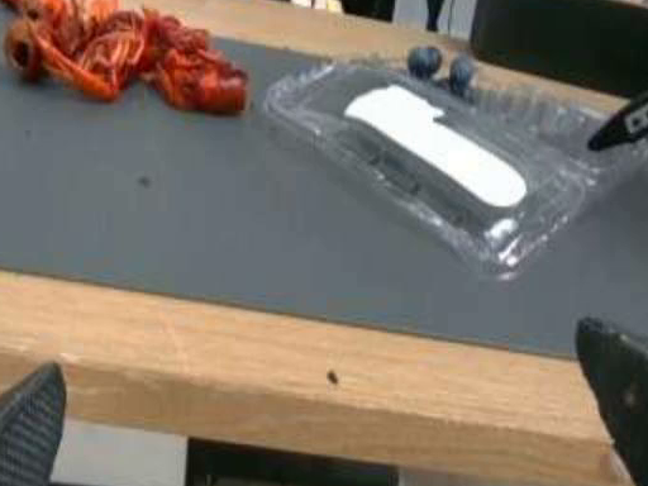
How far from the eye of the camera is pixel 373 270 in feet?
1.024

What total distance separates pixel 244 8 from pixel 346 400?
601 millimetres

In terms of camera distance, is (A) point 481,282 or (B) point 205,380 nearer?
(B) point 205,380

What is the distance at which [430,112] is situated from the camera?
16.81 inches

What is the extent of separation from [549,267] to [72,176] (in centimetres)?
26.8

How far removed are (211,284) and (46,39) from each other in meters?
0.226

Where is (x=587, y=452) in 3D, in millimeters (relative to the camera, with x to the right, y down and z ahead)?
(105, 63, 250)

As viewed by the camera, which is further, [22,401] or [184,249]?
[184,249]

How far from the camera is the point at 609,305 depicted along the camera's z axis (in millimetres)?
337

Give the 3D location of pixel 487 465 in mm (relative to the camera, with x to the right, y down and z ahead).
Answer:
(65, 67, 247)

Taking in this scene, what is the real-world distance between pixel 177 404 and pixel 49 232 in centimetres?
10.2

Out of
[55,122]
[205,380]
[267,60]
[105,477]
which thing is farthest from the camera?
[105,477]

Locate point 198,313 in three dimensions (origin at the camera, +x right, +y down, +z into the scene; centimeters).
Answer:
(-5.4, 2.3, 25.5)

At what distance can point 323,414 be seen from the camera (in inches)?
9.17

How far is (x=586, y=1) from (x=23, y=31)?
62.3 centimetres

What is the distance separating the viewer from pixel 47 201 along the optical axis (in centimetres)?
29.6

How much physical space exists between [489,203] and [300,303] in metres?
0.138

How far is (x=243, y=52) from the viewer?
0.593 meters

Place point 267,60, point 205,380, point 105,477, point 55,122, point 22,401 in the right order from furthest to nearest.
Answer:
point 105,477, point 267,60, point 55,122, point 205,380, point 22,401

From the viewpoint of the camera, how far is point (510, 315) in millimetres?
308

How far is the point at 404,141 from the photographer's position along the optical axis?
1.291 ft

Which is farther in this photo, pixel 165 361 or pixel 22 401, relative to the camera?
pixel 165 361

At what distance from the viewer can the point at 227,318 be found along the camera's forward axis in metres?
0.256
